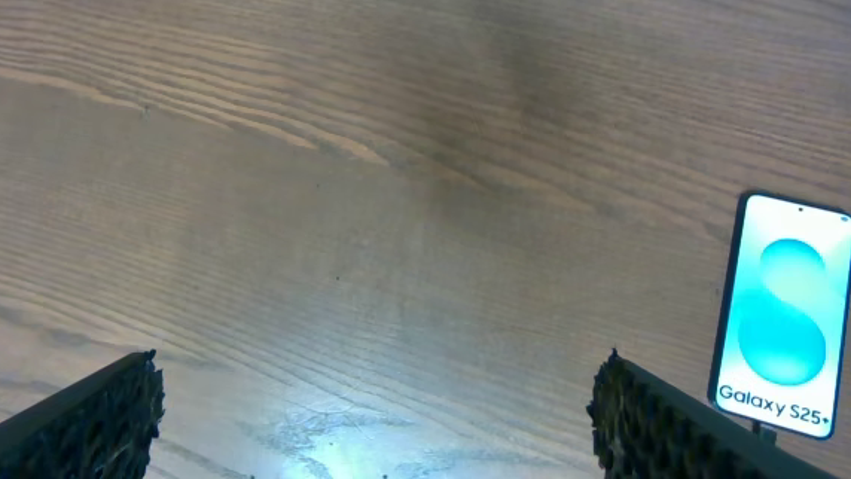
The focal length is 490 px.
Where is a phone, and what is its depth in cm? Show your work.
Position in the image: (781, 329)
Endpoints: (769, 423), (803, 202)
Size in the image = √((803 − 769)² + (423 − 202)²) = 224 px
True size ≈ 15.6 cm
Distance from the camera = focal length × true size ÷ size in the image = 490 × 15.6 ÷ 224 = 34.1 cm
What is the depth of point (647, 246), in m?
0.35
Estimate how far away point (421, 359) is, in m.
0.35
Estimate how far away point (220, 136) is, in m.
0.40
